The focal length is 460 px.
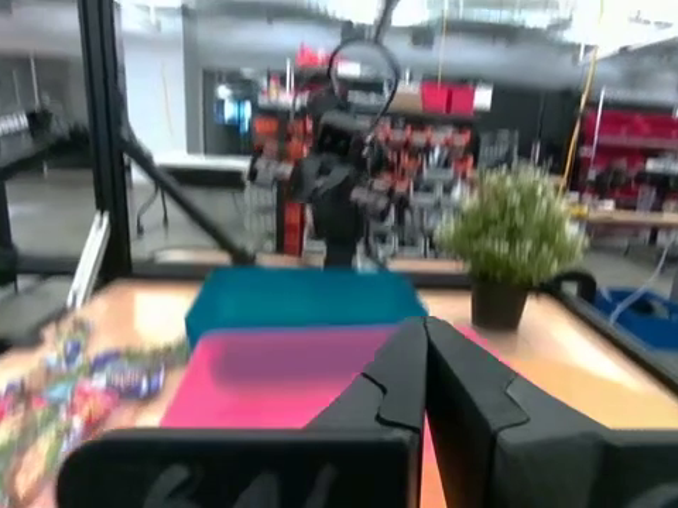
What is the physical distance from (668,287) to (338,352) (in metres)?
3.32

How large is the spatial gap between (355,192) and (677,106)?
462.6 cm

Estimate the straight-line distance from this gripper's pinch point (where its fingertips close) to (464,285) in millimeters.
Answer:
707

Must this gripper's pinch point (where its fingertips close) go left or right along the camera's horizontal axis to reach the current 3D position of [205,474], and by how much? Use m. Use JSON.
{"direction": "left", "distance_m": 0.030}

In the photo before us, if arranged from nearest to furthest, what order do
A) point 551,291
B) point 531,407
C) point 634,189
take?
point 531,407 < point 551,291 < point 634,189

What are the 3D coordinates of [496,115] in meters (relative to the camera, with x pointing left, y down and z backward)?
(-1.276, -1.124, -3.598)

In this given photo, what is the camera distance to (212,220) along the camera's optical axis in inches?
30.38

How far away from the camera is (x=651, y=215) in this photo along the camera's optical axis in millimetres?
2212

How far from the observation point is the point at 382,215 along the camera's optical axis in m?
0.59

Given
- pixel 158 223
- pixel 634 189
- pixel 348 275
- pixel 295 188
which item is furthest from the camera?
pixel 158 223

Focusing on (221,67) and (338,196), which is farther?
(221,67)

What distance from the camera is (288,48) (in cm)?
397.6

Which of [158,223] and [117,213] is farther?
[158,223]

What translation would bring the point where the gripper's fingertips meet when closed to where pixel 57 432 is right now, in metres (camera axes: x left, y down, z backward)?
(0.244, 0.124, -0.275)

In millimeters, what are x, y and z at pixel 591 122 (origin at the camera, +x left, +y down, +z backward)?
(-1975, -1035, -3414)

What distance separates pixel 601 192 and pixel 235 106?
3.04 meters

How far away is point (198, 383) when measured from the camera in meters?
0.39

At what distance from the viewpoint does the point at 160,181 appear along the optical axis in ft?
2.47

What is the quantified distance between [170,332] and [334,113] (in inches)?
13.54

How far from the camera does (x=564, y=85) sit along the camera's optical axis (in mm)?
3878

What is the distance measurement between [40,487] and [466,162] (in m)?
2.09

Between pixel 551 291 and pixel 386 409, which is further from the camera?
pixel 551 291

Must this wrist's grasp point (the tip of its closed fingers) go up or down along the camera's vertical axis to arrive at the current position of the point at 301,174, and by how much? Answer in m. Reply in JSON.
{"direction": "up", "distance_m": 0.113}

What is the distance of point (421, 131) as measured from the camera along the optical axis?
2.12 metres

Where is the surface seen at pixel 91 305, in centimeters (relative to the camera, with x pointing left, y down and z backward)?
(34.1, 7.1, -65.9)

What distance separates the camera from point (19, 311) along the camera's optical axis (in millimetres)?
2610

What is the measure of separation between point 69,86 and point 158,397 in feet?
13.83
